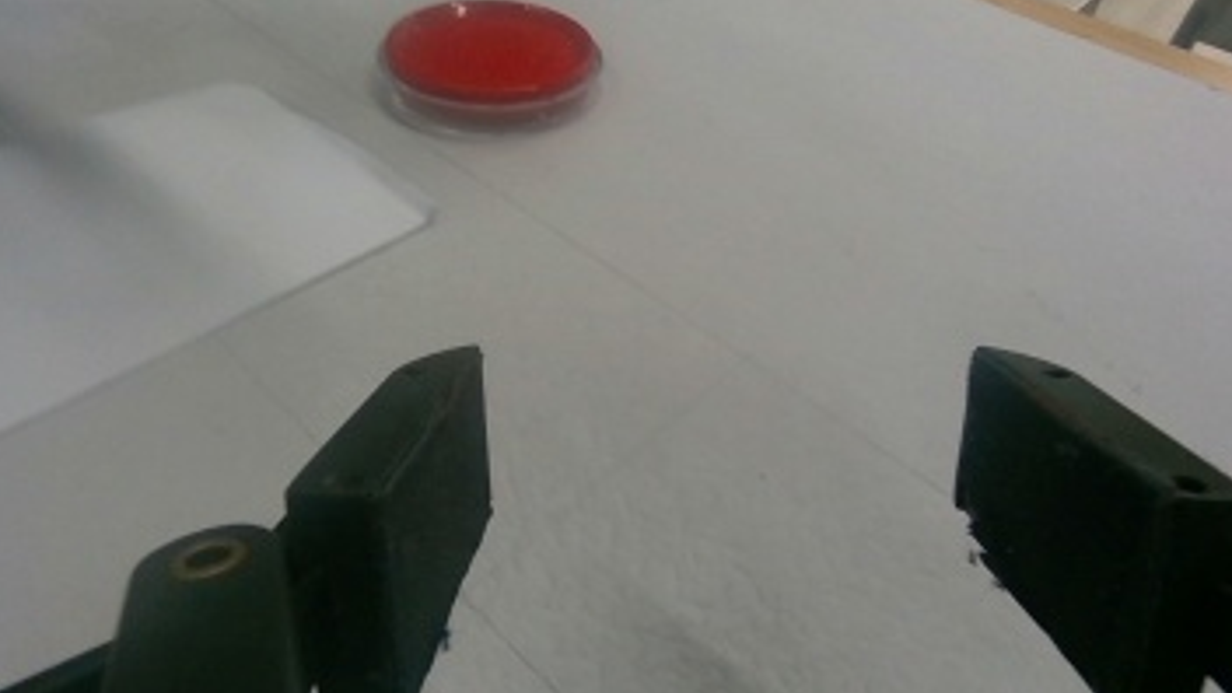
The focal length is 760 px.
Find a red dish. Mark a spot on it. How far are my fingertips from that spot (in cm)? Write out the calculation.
Where the fingertips would meet: at (717, 400), depth: about 11.2 cm
Red dish: at (491, 54), depth: about 27.2 cm
Ahead = object depth - fingertip depth = 27.2 - 11.2 = 16.0 cm
Right of the fingertips: about -6.8 cm
Down from the fingertips: about -11.5 cm
Distance = sqrt(ahead^2 + right^2 + down^2) = sqrt(16.0^2 + (-6.8)^2 + (-11.5)^2) = 20.8 cm
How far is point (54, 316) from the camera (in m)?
0.183
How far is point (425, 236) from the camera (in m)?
0.220
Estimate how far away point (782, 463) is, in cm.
17.5
